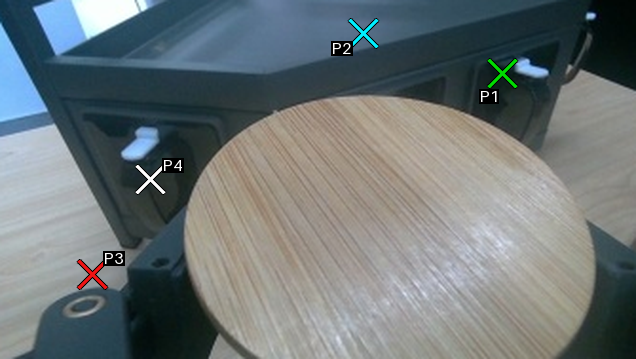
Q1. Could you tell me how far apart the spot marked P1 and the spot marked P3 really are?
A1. 312 mm

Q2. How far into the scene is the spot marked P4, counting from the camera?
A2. 217 mm

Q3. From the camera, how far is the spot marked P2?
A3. 292 mm

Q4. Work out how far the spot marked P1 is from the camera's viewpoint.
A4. 267 mm

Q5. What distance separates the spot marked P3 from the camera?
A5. 292 mm

